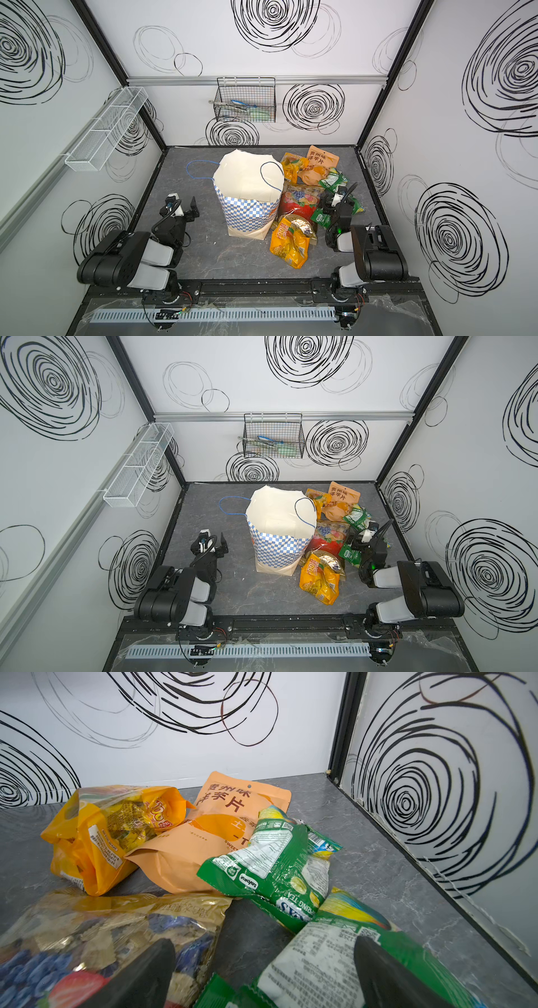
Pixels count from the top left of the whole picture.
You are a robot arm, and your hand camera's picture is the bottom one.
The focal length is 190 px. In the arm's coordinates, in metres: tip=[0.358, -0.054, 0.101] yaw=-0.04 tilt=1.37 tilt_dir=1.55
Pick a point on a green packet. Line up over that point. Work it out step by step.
Green packet: at (320, 962)
Spot straight below the gripper: (264, 979)
Error right in the image ≈ 0.036 m
Error up in the image ≈ 0.005 m
Image right, in the arm's axes = (cos(yaw), sin(yaw)) = (cos(-0.04), sin(-0.04)) = (0.999, -0.040)
Image up, in the arm's axes = (-sin(yaw), cos(yaw)) = (0.040, 0.999)
Move = error right × image right + error up × image up = 0.036 × (0.999, -0.040) + 0.005 × (0.040, 0.999) = (0.036, 0.004) m
Target = tip + move = (0.358, -0.054) + (0.036, 0.004) = (0.394, -0.050) m
Distance to move = √(0.036² + 0.004²) = 0.036 m
Already lined up (within 0.02 m)? 0.036 ≥ 0.02, so no
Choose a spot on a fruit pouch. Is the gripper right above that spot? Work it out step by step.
Fruit pouch: at (87, 948)
Spot straight below the gripper: (264, 979)
Error right in the image ≈ -0.127 m
Error up in the image ≈ 0.018 m
Image right, in the arm's axes = (cos(yaw), sin(yaw)) = (cos(-0.04), sin(-0.04)) = (0.999, -0.040)
Image up, in the arm's axes = (-sin(yaw), cos(yaw)) = (0.040, 0.999)
Move = error right × image right + error up × image up = -0.127 × (0.999, -0.040) + 0.018 × (0.040, 0.999) = (-0.126, 0.023) m
Target = tip + move = (0.358, -0.054) + (-0.126, 0.023) = (0.232, -0.031) m
Distance to move = √((-0.126)² + 0.023²) = 0.128 m
Lined up (within 0.02 m)? 0.128 ≥ 0.02, so no
